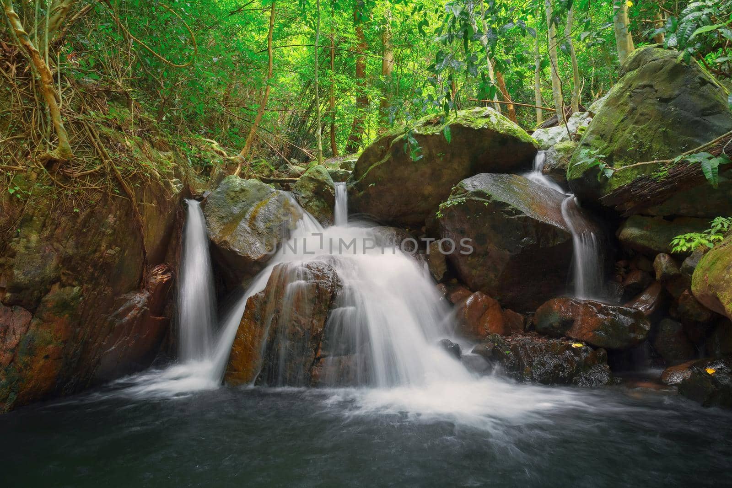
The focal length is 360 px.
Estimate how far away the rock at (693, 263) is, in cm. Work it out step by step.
Edges: (699, 248), (683, 275)
Real span ≈ 36.9 cm
Span in the image = √((699 − 683)² + (275 − 248)²) = 31 px
Distance = focal length × real span ÷ span in the image = 360 × 36.9 ÷ 31 = 428.5 cm
